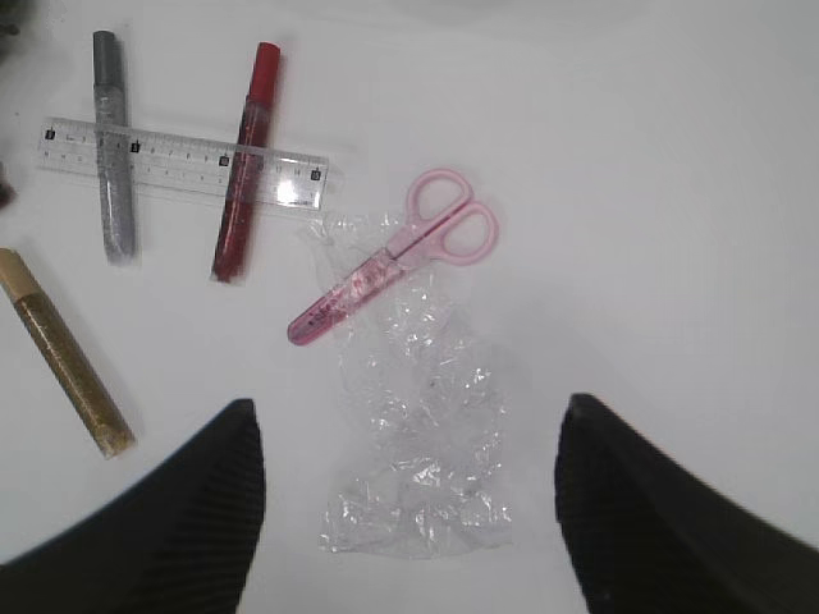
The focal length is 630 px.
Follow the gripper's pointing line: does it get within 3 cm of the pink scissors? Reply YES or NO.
NO.
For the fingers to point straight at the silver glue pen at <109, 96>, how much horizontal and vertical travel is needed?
Left 15.7 cm and up 2.3 cm.
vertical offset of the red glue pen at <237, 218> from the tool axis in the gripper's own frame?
Down 3.2 cm.
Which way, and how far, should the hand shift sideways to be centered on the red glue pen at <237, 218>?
Left 8.4 cm.
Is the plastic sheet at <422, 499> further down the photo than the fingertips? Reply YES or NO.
YES.
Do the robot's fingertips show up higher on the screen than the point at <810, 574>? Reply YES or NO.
YES.
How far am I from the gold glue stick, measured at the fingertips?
28.2 cm.
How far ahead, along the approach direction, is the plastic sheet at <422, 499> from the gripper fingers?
14.1 cm.
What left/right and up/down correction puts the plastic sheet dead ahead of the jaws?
Right 1.0 cm and down 15.5 cm.
